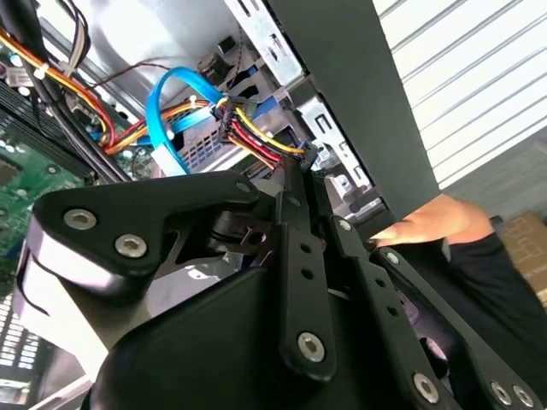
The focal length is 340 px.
The z-distance from the camera to the spot at 372,112 is 171 mm.
The camera depth at the spot at 504,55 is 377 mm.
The distance from the camera to the spot at 318,346 is 65 mm.
Depth-wise, of the spot at 409,48 and the spot at 449,251, the nearer is the spot at 409,48.
